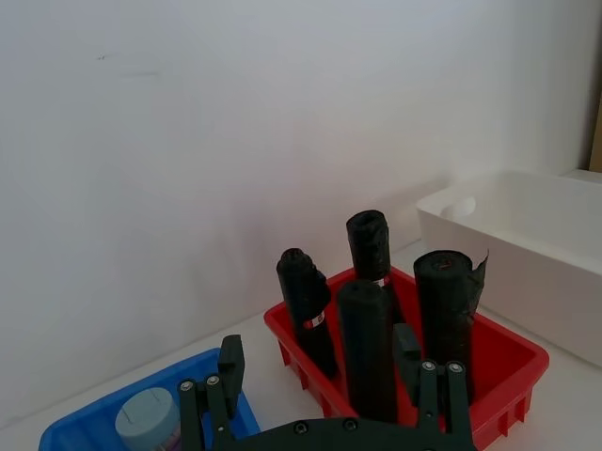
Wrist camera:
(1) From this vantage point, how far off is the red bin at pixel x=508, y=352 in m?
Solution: 0.341 m
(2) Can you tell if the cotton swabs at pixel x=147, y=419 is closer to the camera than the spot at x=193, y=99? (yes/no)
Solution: yes
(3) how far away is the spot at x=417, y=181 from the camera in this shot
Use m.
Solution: 0.626 m
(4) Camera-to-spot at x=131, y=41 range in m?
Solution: 0.388 m
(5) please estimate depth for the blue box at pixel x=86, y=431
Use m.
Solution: 0.350 m
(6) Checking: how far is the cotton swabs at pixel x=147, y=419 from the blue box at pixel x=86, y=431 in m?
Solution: 0.092 m
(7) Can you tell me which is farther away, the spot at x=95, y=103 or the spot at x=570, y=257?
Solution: the spot at x=570, y=257
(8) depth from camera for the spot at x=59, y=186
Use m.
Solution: 0.395 m
